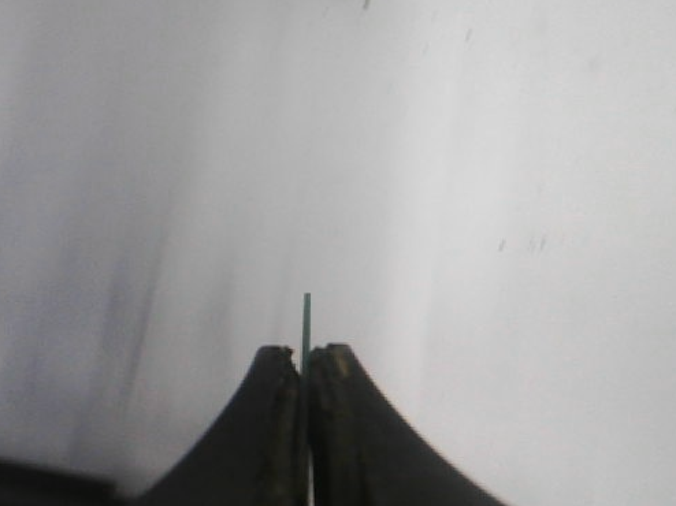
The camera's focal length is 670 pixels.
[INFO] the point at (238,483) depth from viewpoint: 7.3 centimetres
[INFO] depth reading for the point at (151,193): 28.9 centimetres
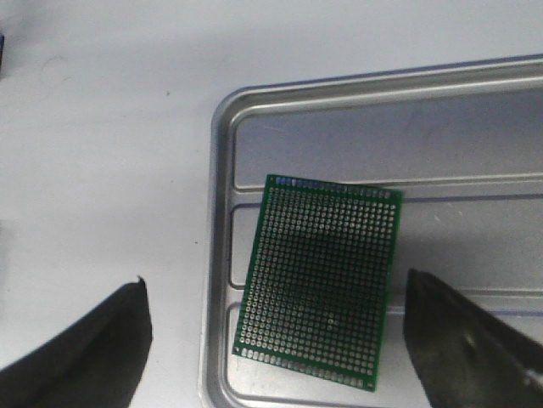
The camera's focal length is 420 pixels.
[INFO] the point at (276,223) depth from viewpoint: 18.9 centimetres
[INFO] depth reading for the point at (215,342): 18.6 centimetres
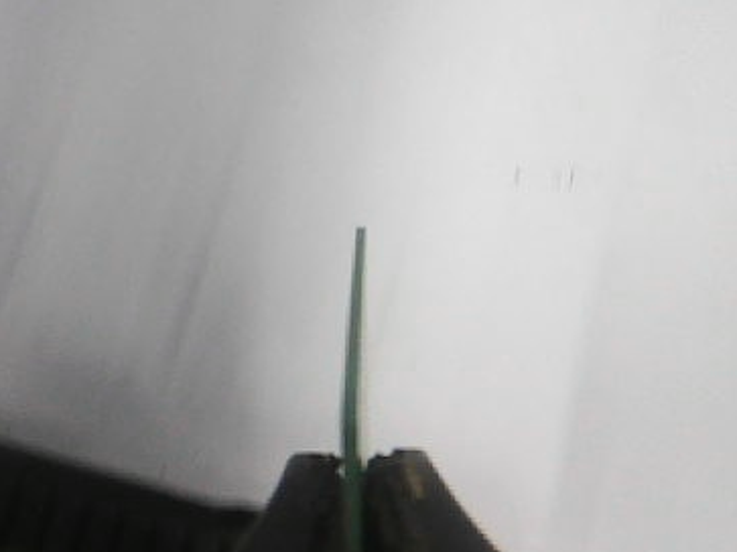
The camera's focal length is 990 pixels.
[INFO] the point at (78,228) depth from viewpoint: 31.1 centimetres
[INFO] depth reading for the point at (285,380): 30.0 centimetres
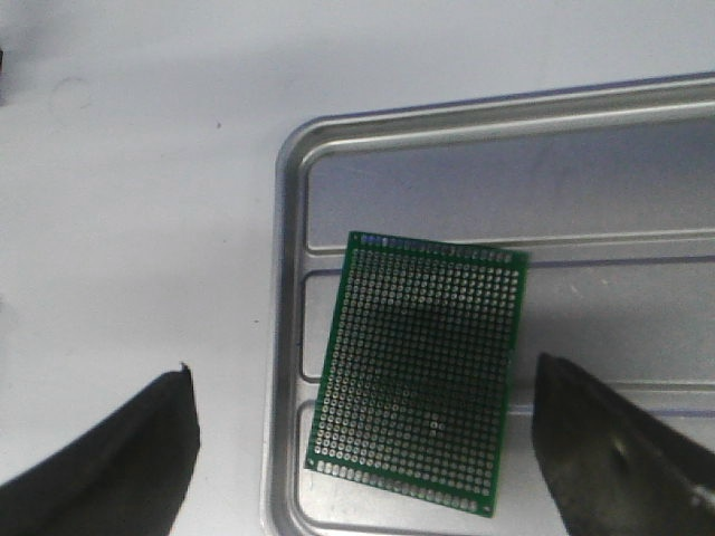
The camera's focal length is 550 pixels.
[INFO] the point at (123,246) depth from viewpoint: 22.3 centimetres
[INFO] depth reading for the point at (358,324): 18.7 centimetres
